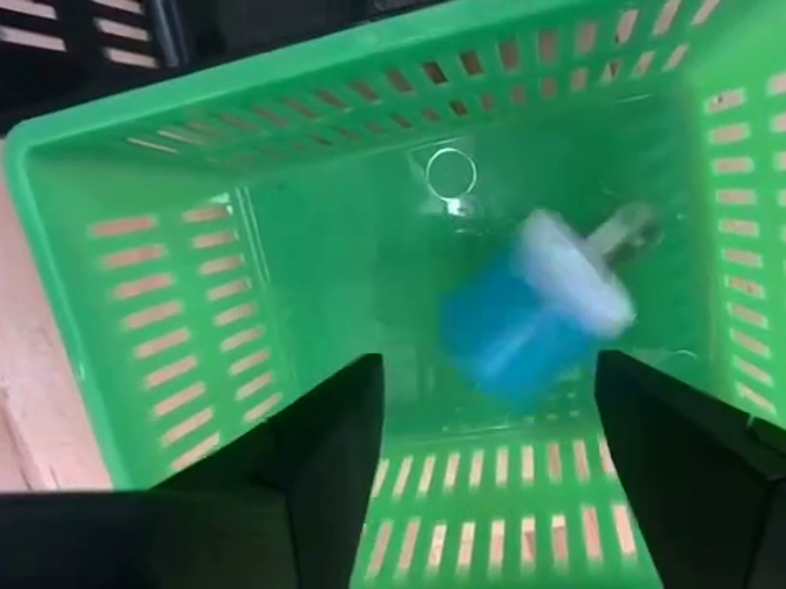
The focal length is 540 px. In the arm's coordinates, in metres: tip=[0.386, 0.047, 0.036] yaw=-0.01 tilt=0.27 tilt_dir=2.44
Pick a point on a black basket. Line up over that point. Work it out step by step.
Black basket: pixel (38, 56)
Where the gripper would land: (512, 355)
Error right in the picture ≈ -0.102 m
Error up in the picture ≈ 0.068 m
Picture right, in the arm's axes = (cos(yaw), sin(yaw)) = (cos(-0.01), sin(-0.01)) = (1.000, -0.010)
Picture up, in the arm's axes = (-sin(yaw), cos(yaw)) = (0.010, 1.000)
Move = error right × picture right + error up × picture up = -0.102 × (1.000, -0.010) + 0.068 × (0.010, 1.000) = (-0.101, 0.069) m
Target = tip + move = (0.386, 0.047) + (-0.101, 0.069) = (0.285, 0.116) m
Length of the move = √((-0.101)² + 0.069²) = 0.122 m
Already lined up (within 0.02 m)? 0.122 ≥ 0.02, so no
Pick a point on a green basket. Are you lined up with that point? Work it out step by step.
Green basket: pixel (264, 202)
Where the gripper would land: (512, 355)
Error right in the picture ≈ -0.074 m
Error up in the picture ≈ 0.036 m
Picture right, in the arm's axes = (cos(yaw), sin(yaw)) = (cos(-0.01), sin(-0.01)) = (1.000, -0.010)
Picture up, in the arm's axes = (-sin(yaw), cos(yaw)) = (0.010, 1.000)
Move = error right × picture right + error up × picture up = -0.074 × (1.000, -0.010) + 0.036 × (0.010, 1.000) = (-0.074, 0.037) m
Target = tip + move = (0.386, 0.047) + (-0.074, 0.037) = (0.312, 0.084) m
Length of the move = √((-0.074)² + 0.037²) = 0.083 m
Lined up (within 0.02 m)? 0.083 ≥ 0.02, so no
